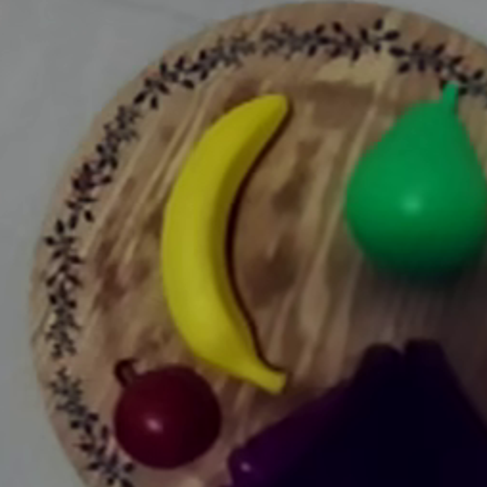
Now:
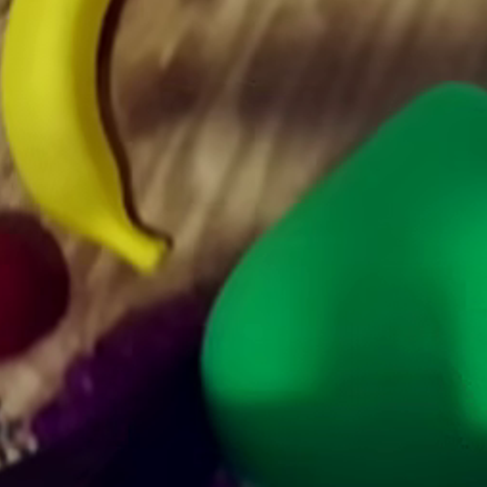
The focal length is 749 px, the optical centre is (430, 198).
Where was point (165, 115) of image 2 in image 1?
[276, 290]
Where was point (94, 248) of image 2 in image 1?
[238, 383]
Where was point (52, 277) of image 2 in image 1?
[208, 407]
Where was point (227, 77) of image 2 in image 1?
[314, 261]
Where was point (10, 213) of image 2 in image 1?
[171, 367]
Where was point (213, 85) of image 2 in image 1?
[305, 267]
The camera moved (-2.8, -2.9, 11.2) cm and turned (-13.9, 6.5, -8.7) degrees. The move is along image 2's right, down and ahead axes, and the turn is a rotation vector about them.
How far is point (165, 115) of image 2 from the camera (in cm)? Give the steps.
Same point in image 1: (276, 290)
Lens distortion: too large to triangulate
Depth by eye: about 23.4 cm
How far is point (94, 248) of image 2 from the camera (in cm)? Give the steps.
Same point in image 1: (238, 383)
Lens distortion: too large to triangulate
Depth by eye: about 23.3 cm
